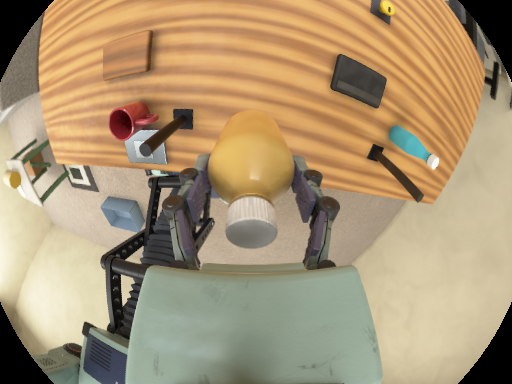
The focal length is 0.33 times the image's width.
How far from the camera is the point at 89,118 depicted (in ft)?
0.827

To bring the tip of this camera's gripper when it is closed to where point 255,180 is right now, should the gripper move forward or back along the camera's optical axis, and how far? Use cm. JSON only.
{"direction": "back", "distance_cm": 3.6}

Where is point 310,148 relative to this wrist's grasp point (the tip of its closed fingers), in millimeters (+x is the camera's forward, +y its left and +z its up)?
(209, -124, 80)

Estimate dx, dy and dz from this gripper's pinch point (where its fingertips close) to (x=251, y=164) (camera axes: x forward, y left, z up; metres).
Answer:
(-0.035, -0.001, 0.001)

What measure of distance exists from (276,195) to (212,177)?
4.8cm

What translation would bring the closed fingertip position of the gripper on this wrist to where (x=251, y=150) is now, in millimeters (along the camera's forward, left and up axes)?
(-34, -1, 11)

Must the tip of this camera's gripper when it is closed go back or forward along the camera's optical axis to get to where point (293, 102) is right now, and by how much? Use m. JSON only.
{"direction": "forward", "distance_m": 0.146}

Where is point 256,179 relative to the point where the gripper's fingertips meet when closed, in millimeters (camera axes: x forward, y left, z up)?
(-36, -4, -8)

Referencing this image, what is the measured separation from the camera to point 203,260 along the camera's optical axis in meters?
2.142

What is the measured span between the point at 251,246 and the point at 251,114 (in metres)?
0.121

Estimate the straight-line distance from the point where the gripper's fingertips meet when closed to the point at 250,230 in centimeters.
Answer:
6.6

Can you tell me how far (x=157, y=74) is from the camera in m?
0.230

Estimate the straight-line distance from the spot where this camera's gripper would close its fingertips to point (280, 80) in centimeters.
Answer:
22.8

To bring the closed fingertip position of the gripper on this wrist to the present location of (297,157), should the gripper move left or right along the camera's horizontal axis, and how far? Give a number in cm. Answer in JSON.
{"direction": "right", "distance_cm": 3.9}

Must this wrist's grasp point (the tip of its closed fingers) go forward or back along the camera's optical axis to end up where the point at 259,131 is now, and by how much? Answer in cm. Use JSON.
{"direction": "back", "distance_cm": 2.7}

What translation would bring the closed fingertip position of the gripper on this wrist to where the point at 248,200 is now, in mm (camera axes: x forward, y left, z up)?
(-52, 0, -20)

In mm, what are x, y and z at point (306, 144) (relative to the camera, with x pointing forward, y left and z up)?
(342, -109, 103)

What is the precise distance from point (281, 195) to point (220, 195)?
0.155ft

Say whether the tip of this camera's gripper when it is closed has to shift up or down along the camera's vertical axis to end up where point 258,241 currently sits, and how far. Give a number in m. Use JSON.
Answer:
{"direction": "down", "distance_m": 0.043}

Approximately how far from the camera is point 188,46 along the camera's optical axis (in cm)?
20.5
